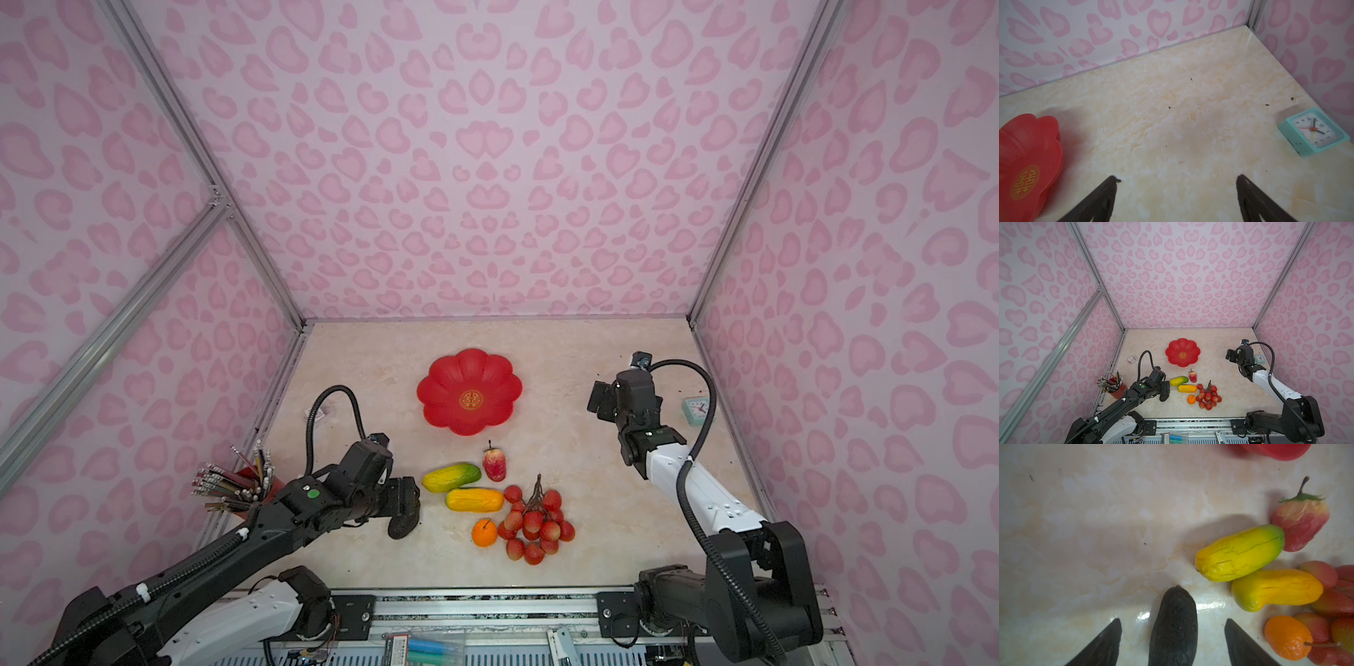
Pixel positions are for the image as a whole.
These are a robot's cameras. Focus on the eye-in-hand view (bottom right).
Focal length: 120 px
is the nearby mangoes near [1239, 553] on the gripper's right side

yes

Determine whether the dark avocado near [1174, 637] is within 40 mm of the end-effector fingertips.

yes

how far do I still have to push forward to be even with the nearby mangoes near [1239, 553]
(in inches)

1.9 in

